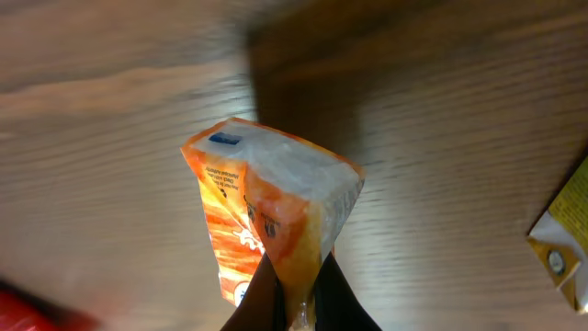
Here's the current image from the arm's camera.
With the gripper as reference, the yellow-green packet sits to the right.
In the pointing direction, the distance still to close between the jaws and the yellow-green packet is 31 mm.
